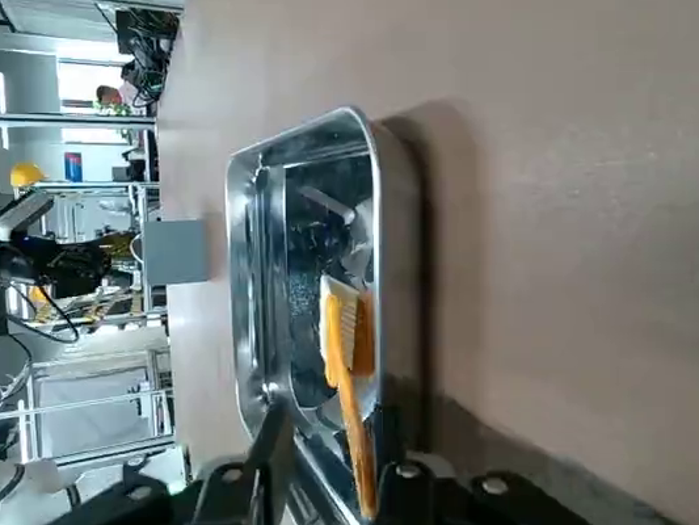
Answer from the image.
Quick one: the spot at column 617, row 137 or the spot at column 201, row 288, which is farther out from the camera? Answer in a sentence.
The spot at column 201, row 288 is the more distant one.
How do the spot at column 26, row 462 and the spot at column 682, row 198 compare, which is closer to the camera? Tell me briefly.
Looks like the spot at column 682, row 198.
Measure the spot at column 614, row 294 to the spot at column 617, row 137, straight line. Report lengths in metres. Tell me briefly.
The distance is about 0.033 m.
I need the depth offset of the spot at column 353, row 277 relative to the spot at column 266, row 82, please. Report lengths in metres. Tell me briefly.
Approximately -0.129 m.
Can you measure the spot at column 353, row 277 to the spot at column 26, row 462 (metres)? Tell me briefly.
1.337 m
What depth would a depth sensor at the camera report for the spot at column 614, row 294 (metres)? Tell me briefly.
0.105 m.
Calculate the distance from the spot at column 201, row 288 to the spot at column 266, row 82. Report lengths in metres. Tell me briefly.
About 0.537 m apart.
